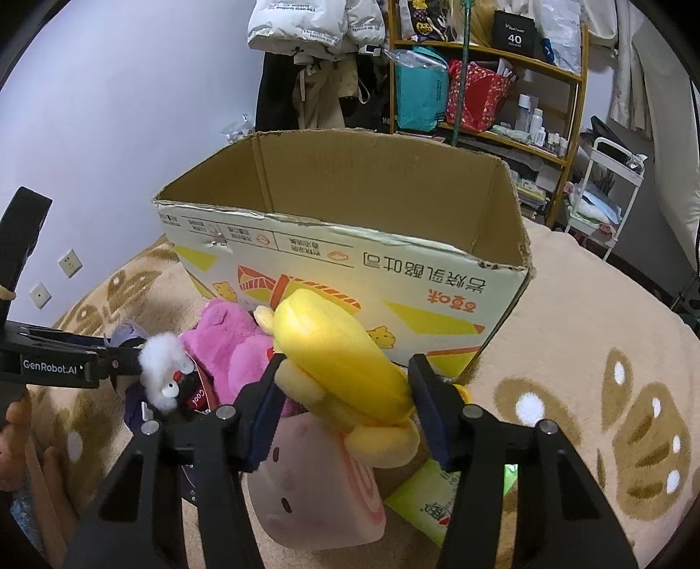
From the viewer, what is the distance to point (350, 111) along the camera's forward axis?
0.924 m

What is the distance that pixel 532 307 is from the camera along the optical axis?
8.68 inches

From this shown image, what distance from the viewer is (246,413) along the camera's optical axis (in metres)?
0.074

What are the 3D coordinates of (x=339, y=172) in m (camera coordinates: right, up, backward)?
(-0.009, 0.115, -0.246)

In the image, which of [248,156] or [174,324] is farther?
[248,156]

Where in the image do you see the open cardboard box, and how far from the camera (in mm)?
(350, 262), 125 mm

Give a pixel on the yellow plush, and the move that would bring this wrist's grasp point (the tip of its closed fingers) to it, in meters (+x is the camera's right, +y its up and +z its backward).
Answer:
(345, 363), offset (-0.002, 0.011, 0.039)

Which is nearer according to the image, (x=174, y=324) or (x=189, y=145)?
(x=174, y=324)

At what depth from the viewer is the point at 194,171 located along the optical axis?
0.614 feet

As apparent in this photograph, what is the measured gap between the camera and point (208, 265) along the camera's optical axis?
0.184 m

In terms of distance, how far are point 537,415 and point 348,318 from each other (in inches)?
6.65

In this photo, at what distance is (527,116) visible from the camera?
2.169 feet

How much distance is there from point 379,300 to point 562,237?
1.200 ft

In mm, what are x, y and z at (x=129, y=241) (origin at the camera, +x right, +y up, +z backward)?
(-918, 206, -838)

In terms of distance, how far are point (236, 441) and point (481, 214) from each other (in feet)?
0.800

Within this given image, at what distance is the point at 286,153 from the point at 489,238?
210 millimetres

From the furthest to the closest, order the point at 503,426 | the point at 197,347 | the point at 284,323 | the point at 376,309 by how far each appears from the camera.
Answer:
1. the point at 197,347
2. the point at 376,309
3. the point at 284,323
4. the point at 503,426

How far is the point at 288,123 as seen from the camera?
2.865ft

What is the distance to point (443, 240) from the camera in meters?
0.259
